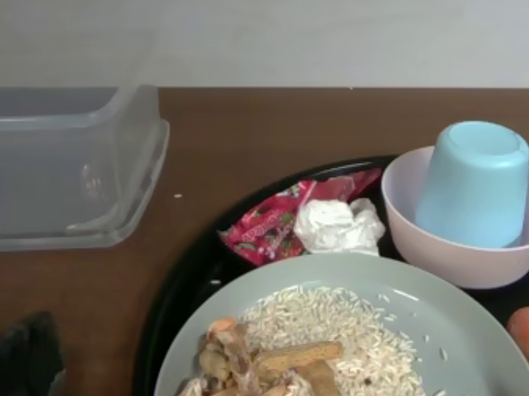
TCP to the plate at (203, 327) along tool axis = 14.3 centimetres
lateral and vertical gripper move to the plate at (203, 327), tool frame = 6.2 centimetres left / 14.1 centimetres down
